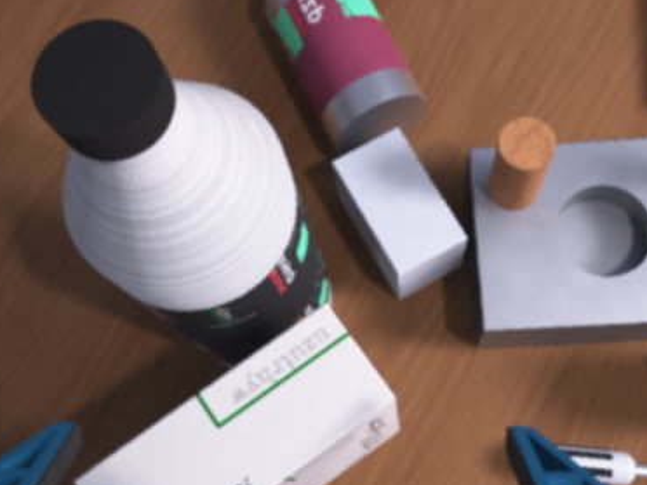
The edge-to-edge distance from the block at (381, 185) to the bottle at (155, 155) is 1 inch.
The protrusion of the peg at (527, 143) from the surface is 2 inches.
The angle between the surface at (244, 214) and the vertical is 27 degrees.
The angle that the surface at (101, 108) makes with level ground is 0 degrees.
